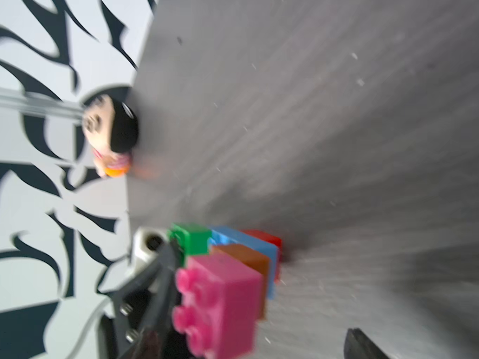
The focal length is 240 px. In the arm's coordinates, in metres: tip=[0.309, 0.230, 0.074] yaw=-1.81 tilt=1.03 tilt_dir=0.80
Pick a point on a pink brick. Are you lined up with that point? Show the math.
Pink brick: at (221, 306)
Where the gripper would land, going straight down: (348, 305)
Gap right in the image ~ -0.004 m
Gap up in the image ~ 0.015 m
Image right, in the arm's axes = (cos(yaw), sin(yaw)) = (cos(-1.81), sin(-1.81)) = (-0.237, -0.972)
Image up, in the arm's axes = (-sin(yaw), cos(yaw)) = (0.972, -0.237)
Move = gap right * image right + gap up * image up = -0.004 * (-0.237, -0.972) + 0.015 * (0.972, -0.237) = (0.016, 0.000) m
New position = tip + move = (0.309, 0.230) + (0.016, 0.000) = (0.325, 0.230) m
Distance to move = sqrt(0.016**2 + 0.000**2) = 0.016 m
Lined up (within 0.02 m)? 0.016 < 0.02, so yes
